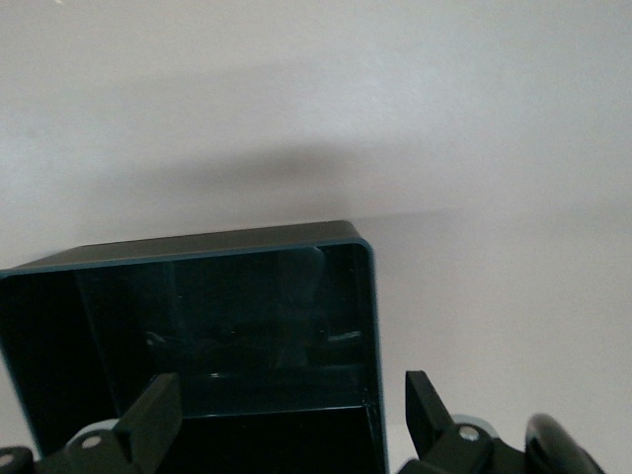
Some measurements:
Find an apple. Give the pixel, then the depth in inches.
The camera can't see the apple from here.

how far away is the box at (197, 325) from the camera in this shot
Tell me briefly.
Maybe 16.7 inches.

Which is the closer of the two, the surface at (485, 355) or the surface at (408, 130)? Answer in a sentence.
The nearer one is the surface at (408, 130).

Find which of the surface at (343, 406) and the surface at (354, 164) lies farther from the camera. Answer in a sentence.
It would be the surface at (343, 406).

